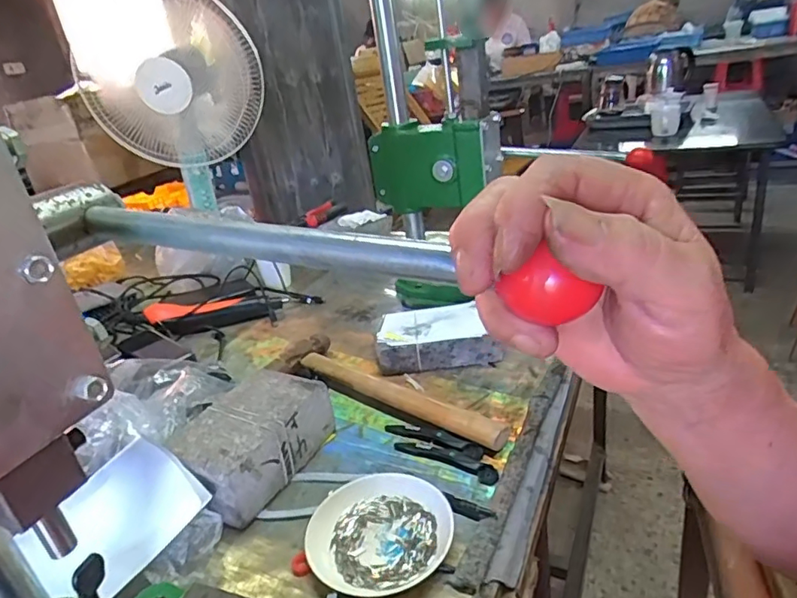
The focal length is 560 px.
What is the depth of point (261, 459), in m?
0.534
